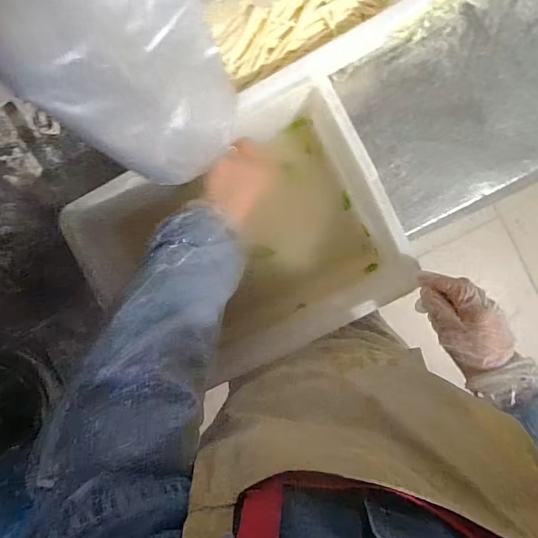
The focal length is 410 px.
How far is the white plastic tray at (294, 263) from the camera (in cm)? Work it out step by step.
Opposite edges: (100, 305), (375, 169)
Actual size ≈ 38.8 cm
Size in pixels = √((375 - 100)² + (305 - 169)²) = 307 px
Distance from the camera = focal length × actual size / size in pixels = 410 × 38.8 / 307 = 51.8 cm
